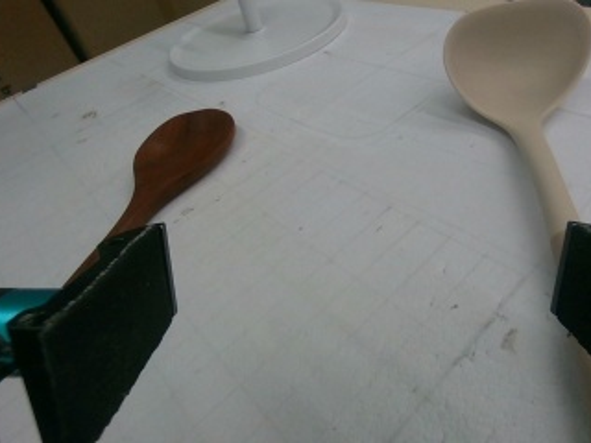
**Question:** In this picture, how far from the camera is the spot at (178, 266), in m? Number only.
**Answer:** 0.233

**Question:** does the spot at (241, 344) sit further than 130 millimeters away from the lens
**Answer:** Yes.

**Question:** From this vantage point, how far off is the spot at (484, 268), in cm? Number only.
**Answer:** 18.0

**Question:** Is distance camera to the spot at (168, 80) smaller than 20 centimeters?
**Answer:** No.

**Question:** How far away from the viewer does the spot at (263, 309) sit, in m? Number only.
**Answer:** 0.196

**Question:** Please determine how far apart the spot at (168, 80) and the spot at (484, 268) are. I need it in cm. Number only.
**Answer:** 39.1

